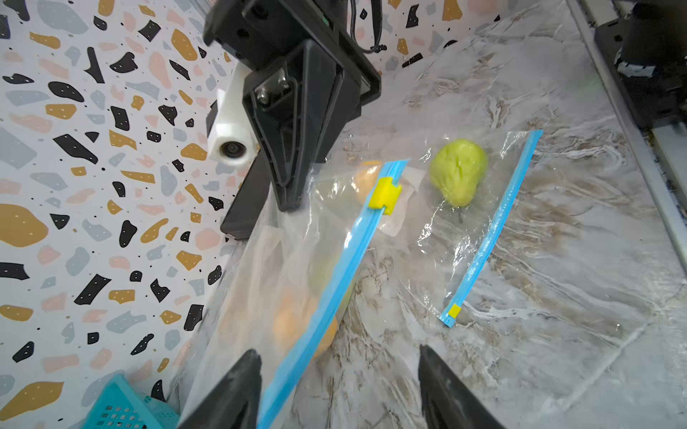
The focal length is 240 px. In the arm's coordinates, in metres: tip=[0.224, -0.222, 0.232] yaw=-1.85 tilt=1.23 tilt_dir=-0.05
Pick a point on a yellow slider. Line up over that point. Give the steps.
Yellow slider: pixel (386, 196)
Spot straight below the gripper: (460, 405)
Gap right in the image: about 0.034 m (measured parallel to the ground, though from here the point appears left of the landing spot)
Gap up in the image: about 0.055 m
Image right, in the arm's axes = (cos(yaw), sin(yaw)) = (cos(-1.85), sin(-1.85)) = (-0.276, -0.961)
Image up, in the arm's axes = (-sin(yaw), cos(yaw)) = (0.961, -0.276)
Move = gap right * image right + gap up * image up = 0.034 * (-0.276, -0.961) + 0.055 * (0.961, -0.276) = (0.043, -0.048) m
New position = tip + move = (0.224, -0.222) + (0.043, -0.048) = (0.267, -0.270) m
Length of the move = sqrt(0.043^2 + (-0.048)^2) = 0.064 m
Lined up already (within 0.02 m)? 0.064 >= 0.02, so no
